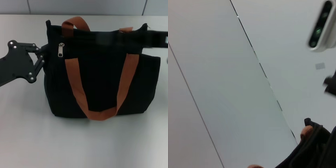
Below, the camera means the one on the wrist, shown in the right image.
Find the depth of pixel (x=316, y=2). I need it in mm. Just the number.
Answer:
893
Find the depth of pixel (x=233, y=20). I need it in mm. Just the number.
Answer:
976
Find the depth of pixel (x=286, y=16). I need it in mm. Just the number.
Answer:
938
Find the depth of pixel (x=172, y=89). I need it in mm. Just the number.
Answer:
574
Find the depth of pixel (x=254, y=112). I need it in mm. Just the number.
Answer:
820
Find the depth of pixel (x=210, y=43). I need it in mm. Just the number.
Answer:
781
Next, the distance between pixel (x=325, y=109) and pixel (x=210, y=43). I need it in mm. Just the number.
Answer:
496
